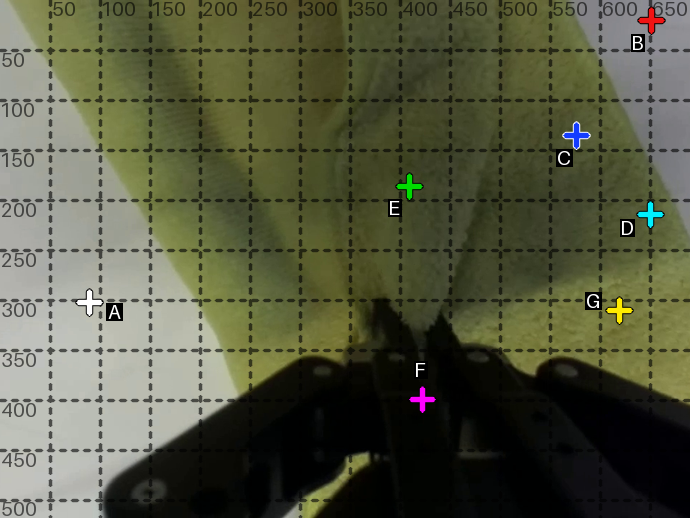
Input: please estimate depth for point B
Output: 6.1 inches
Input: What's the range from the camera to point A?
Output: 7.1 inches
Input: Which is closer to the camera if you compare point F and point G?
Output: point F
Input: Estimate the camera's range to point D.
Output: 6.6 inches
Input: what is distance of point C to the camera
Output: 6.3 inches
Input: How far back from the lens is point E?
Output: 6.4 inches
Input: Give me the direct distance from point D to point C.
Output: 1.4 inches
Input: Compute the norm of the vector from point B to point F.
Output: 5.0 inches
